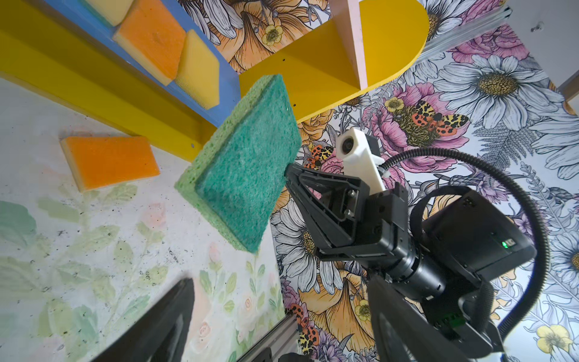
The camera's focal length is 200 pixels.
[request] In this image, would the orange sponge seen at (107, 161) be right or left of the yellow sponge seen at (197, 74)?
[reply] left
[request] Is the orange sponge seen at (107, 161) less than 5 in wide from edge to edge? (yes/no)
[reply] yes
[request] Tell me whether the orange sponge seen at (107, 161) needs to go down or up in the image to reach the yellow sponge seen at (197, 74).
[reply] up
